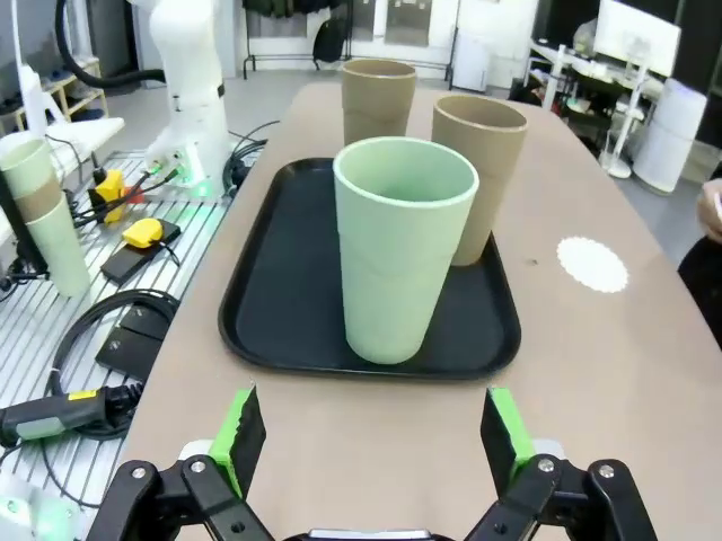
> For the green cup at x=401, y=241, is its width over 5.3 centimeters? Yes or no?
Yes
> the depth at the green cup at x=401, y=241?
22.3 centimeters
